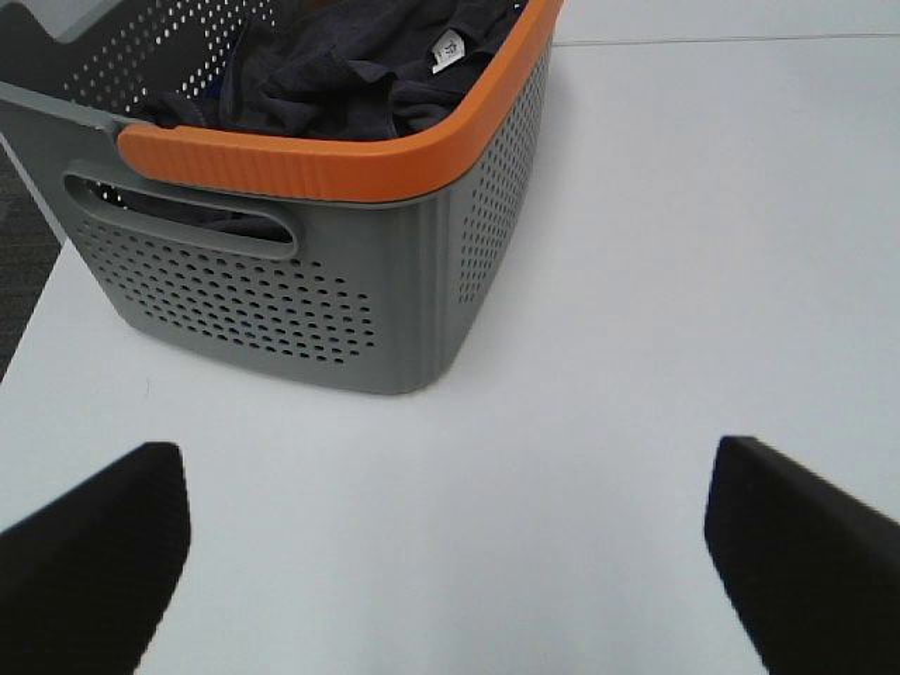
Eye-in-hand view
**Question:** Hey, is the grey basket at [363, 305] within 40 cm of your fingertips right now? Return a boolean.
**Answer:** true

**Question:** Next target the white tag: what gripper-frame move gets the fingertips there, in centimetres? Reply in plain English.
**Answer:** I can touch the white tag with my fingertips by moving 0.6 cm to the right, 6.7 cm up and 42.7 cm forward.

